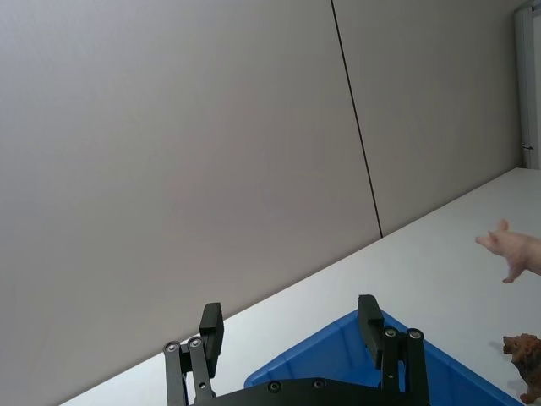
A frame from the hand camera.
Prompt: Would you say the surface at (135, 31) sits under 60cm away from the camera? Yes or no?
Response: yes

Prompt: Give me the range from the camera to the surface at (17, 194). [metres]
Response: 0.425m

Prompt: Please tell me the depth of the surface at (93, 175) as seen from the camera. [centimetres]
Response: 45.7cm

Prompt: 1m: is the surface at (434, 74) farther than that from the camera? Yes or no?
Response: no

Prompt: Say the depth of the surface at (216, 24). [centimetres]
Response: 49.0cm

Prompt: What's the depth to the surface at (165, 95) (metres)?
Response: 0.477m

